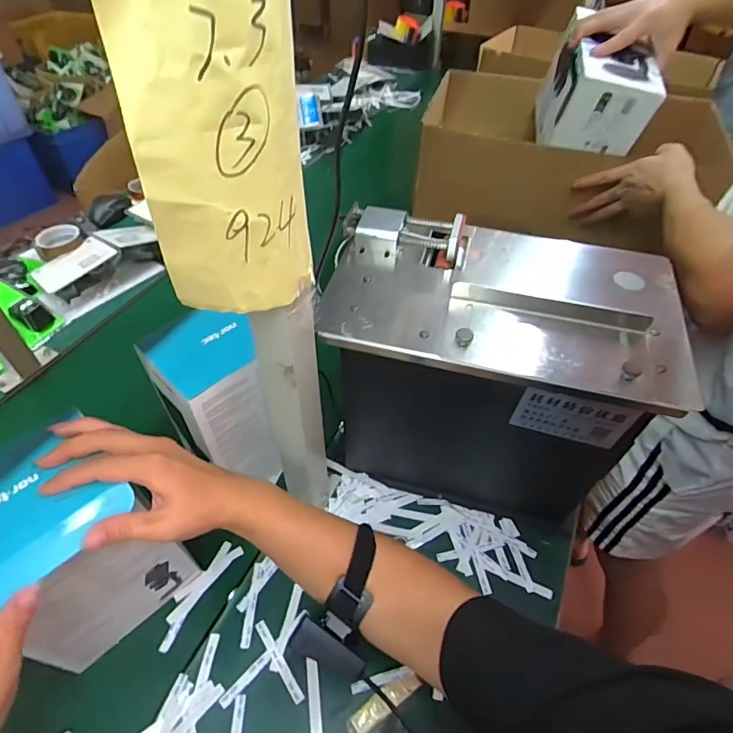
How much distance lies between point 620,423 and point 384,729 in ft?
1.25

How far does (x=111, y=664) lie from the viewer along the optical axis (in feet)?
1.66

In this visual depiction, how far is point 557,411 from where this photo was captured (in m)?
0.44

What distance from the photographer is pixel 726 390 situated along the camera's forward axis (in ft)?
1.86

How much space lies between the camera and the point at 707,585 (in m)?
1.20

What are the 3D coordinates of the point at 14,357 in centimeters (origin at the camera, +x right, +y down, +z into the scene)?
(-56.5, -1.5, 74.7)

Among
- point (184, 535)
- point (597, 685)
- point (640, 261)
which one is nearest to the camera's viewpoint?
point (597, 685)

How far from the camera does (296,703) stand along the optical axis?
1.563ft

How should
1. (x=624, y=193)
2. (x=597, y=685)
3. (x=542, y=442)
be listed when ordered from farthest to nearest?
(x=624, y=193), (x=542, y=442), (x=597, y=685)

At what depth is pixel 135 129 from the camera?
21.9 centimetres

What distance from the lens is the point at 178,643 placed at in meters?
0.52

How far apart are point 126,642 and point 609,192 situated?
2.843ft

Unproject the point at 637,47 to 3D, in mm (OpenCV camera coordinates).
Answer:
(384, -451, 658)

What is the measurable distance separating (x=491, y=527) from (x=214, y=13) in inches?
23.35

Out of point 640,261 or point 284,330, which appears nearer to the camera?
point 284,330

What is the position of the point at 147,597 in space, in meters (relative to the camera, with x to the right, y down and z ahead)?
(-0.239, 0.252, 0.507)

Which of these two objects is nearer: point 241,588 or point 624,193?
point 241,588

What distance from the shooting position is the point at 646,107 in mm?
635

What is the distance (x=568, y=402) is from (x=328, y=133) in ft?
3.98

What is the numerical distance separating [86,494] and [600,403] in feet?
1.45

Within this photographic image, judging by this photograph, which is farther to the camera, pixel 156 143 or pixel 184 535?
pixel 184 535

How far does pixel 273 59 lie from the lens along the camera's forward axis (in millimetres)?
237

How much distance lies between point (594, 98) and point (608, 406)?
477 millimetres
